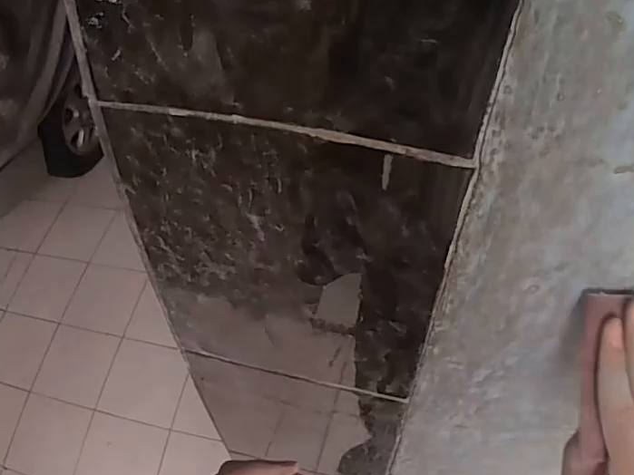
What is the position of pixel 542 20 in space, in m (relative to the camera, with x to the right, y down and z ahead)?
(0.079, -0.083, 0.185)

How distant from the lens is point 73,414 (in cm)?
185.2

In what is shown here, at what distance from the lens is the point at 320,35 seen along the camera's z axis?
0.22 meters

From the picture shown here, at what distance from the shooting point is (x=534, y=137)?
224 mm

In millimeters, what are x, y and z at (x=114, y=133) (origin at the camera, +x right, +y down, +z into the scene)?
(-113, -59, 293)

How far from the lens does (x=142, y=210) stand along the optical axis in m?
0.34

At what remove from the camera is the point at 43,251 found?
2382 mm

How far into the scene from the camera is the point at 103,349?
6.619 feet

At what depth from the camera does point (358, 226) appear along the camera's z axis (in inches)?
11.69

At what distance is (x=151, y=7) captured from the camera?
0.23 meters

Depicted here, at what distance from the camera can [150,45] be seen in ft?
0.79
